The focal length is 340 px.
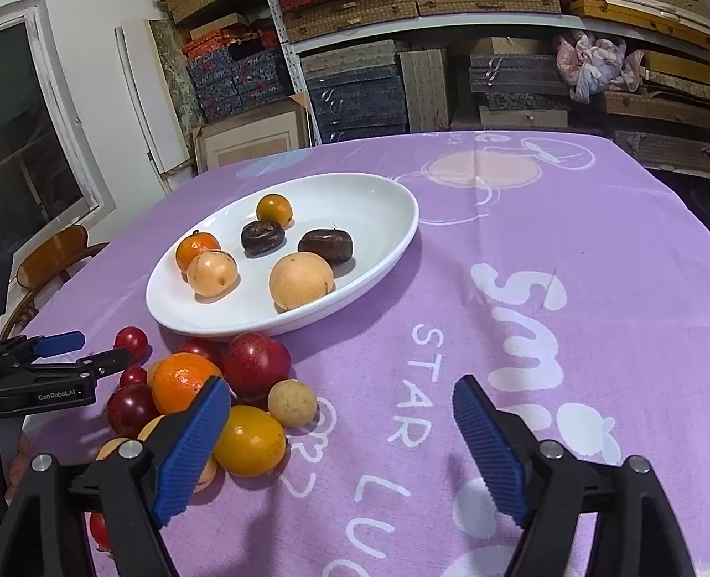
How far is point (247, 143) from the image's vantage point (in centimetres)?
137.4

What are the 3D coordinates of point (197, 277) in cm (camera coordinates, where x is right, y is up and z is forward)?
(-13.2, 0.9, 26.5)

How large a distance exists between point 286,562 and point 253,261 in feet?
0.86

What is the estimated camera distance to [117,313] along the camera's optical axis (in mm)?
322

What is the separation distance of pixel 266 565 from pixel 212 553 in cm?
3.1

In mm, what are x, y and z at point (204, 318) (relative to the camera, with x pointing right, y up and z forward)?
(-124, -25, 262)

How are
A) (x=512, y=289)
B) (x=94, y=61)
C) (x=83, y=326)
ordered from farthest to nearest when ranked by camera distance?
(x=94, y=61), (x=83, y=326), (x=512, y=289)

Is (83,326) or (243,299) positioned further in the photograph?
(83,326)

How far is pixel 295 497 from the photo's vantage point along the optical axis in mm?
145

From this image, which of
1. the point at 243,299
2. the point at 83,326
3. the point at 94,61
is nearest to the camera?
the point at 243,299

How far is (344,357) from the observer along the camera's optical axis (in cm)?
21.3

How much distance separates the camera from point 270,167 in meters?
0.63

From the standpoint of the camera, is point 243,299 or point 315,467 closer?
point 315,467

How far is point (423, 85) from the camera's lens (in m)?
1.13

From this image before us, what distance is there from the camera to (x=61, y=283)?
3.004ft

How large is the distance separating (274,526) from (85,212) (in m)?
1.58

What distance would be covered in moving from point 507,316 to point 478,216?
0.472 feet

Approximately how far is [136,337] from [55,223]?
1329 mm

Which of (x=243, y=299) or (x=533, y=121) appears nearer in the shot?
(x=243, y=299)

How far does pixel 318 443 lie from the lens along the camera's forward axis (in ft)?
0.55

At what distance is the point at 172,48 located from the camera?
48.11 inches

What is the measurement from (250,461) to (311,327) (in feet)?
0.38

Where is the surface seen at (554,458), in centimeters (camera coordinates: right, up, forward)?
(5.0, -4.2, 6.5)
